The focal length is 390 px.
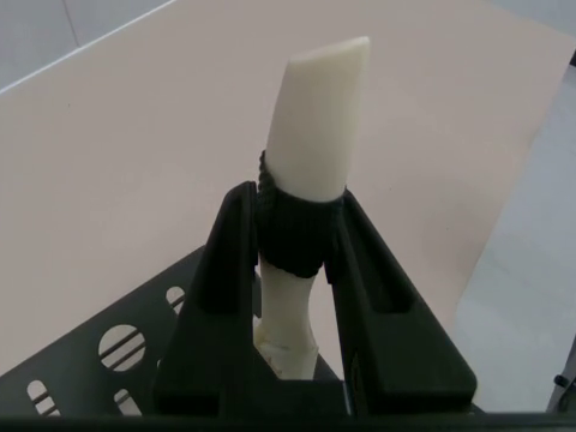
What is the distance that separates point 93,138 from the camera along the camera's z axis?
474 mm

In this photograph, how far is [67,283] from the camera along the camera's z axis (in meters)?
0.38

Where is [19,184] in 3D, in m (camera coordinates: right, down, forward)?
(-0.304, -0.036, 0.424)

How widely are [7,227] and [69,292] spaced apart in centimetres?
10.7

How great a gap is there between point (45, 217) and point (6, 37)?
20.4cm

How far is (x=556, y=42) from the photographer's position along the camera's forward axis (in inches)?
30.41

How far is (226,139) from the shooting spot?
513 mm

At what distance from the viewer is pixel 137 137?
0.49 m

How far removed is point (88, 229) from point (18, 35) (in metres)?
0.24

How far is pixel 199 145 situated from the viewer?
50.3 centimetres

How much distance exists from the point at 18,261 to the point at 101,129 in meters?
0.19

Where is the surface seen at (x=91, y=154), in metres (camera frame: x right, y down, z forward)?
(-0.240, -0.076, 0.465)

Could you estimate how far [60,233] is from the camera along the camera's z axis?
15.98 inches

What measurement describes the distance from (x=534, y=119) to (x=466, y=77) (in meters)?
0.12

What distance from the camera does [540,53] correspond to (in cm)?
74.3

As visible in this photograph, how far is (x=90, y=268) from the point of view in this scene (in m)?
0.39

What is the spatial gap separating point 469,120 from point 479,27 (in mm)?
271

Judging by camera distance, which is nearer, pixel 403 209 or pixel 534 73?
pixel 403 209

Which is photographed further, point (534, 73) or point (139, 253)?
point (534, 73)

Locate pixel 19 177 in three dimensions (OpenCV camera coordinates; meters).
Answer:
(-0.307, -0.045, 0.428)
